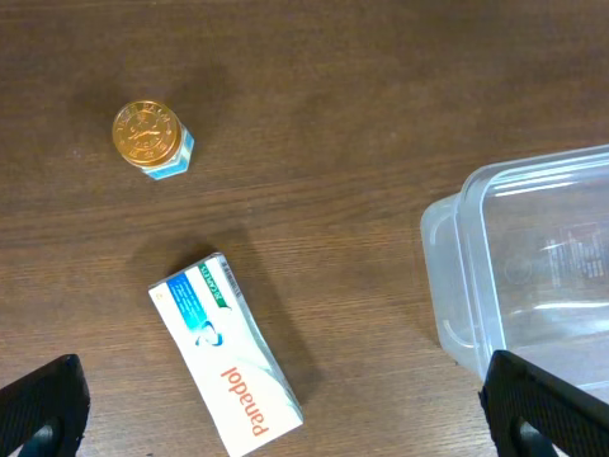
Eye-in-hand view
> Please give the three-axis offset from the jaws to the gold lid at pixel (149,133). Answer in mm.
Left 82 mm / up 16 mm / forward 171 mm
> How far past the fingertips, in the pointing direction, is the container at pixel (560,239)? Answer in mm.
Around 195 mm
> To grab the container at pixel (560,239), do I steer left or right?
Right
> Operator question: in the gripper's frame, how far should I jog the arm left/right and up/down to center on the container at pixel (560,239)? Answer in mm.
Right 198 mm / down 65 mm
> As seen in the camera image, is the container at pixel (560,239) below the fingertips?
No
